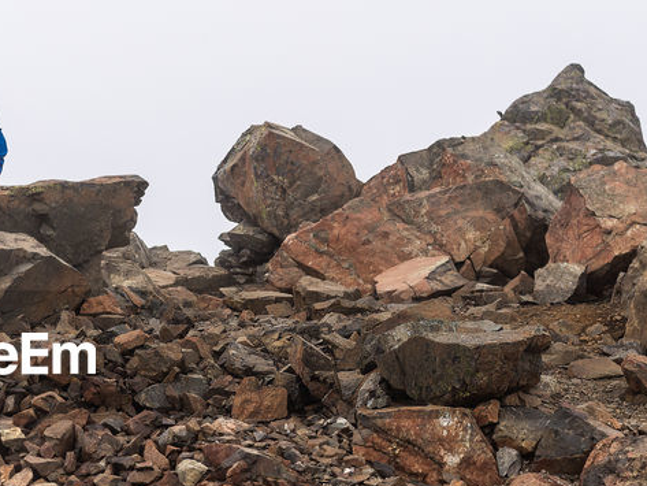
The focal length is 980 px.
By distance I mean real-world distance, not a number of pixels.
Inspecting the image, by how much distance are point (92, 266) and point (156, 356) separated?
15.9 ft

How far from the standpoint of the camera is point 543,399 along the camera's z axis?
48.6ft

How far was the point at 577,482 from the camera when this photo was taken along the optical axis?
12573 mm

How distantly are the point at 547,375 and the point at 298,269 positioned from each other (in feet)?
24.7

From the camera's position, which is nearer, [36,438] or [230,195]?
[36,438]

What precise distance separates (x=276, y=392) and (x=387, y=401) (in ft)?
5.51

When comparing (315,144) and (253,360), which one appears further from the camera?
(315,144)

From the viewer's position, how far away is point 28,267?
17.1 m

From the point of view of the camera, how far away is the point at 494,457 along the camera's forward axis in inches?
536

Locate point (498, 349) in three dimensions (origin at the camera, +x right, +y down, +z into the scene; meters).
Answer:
(2.40, 1.53, 14.33)

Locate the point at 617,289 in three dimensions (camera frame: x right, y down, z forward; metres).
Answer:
(5.15, 0.91, 18.82)

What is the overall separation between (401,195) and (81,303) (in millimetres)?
8554

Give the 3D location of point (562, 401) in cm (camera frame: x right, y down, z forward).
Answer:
(339, 234, 1486)

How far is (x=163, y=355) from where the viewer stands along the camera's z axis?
52.0 feet

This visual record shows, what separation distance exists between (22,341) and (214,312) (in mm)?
4407

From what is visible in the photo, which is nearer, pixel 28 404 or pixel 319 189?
pixel 28 404

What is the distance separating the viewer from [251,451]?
511 inches

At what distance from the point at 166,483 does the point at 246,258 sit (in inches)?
484

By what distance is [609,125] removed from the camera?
29.0 metres

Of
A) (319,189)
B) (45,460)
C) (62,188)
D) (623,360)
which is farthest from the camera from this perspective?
(319,189)

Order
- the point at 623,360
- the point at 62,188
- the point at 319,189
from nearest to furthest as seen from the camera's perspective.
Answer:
the point at 623,360, the point at 62,188, the point at 319,189

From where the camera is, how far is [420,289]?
1998cm

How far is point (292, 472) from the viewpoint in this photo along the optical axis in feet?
42.3
